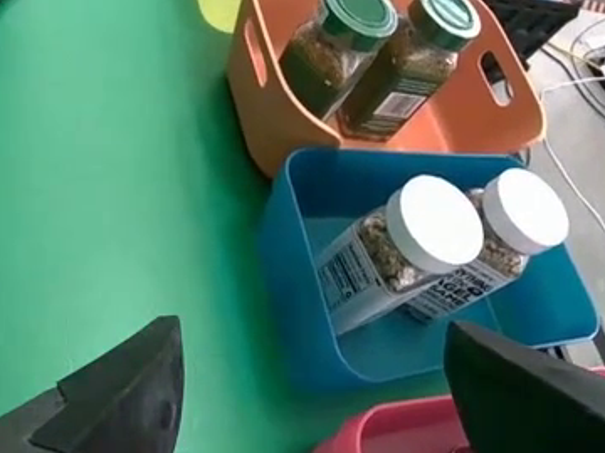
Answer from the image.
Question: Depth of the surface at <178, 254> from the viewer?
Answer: 304 mm from the camera.

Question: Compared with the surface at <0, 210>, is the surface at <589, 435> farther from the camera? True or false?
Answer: False.

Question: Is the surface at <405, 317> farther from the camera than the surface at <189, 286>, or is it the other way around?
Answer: The surface at <405, 317> is further away.

